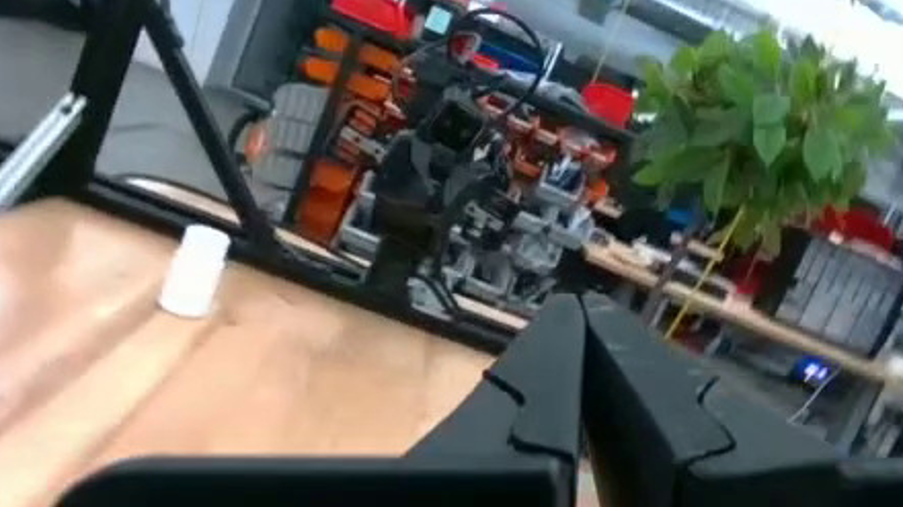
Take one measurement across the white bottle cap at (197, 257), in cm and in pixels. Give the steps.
Real span ≈ 7.7 cm
Endpoints: (181, 314), (207, 226)
Span in pixels = √((207 − 181)² + (314 − 226)²) = 92 px
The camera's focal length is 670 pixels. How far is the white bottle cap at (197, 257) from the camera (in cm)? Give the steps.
Distance from the camera = focal length × real span / span in pixels = 670 × 7.7 / 92 = 56.1 cm
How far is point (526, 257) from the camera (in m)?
2.391
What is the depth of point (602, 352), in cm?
8.5
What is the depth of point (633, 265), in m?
2.578
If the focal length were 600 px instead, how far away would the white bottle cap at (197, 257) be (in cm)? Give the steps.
Distance from the camera = focal length × real span / span in pixels = 600 × 7.7 / 92 = 50.2 cm
